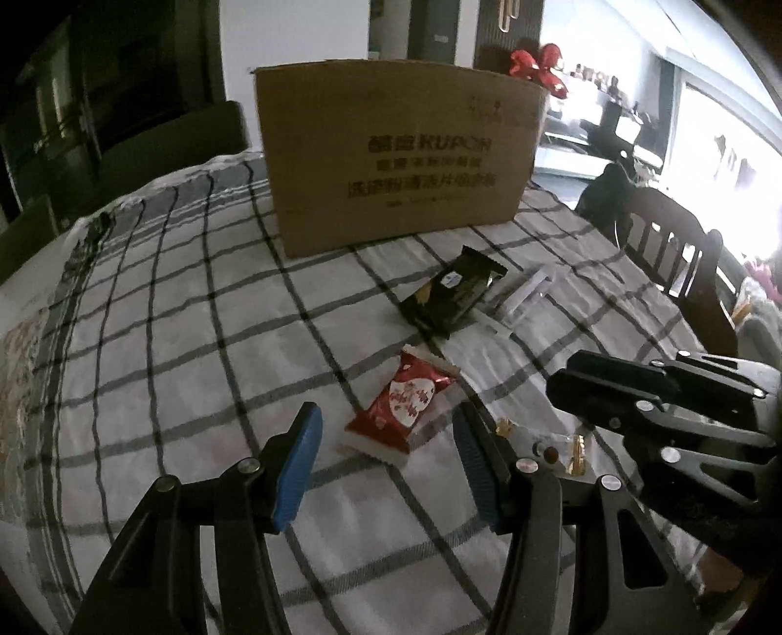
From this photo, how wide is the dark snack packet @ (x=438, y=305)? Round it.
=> It measures about 3 cm.
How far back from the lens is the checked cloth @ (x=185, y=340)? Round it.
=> It's 17 cm away.
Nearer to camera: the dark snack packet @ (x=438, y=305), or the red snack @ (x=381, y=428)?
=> Pretty sure it's the red snack.
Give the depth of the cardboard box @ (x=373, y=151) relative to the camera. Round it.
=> I'd say 18 cm.
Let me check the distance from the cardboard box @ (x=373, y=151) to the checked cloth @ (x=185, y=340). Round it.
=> 18 cm or so.
